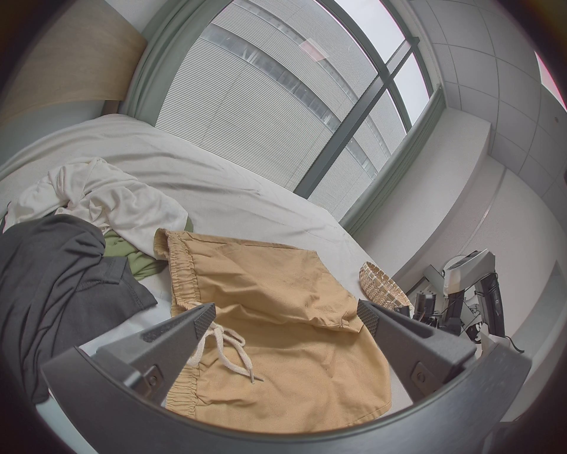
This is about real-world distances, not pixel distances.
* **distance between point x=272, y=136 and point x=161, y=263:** 48 inches
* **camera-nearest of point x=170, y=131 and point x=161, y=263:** point x=161, y=263
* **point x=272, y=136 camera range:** 44 inches
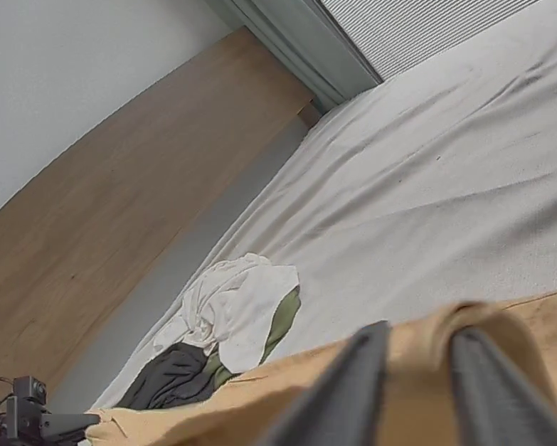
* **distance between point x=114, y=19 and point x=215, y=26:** 15 inches
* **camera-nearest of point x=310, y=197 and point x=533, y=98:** point x=533, y=98
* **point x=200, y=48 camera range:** 51 inches
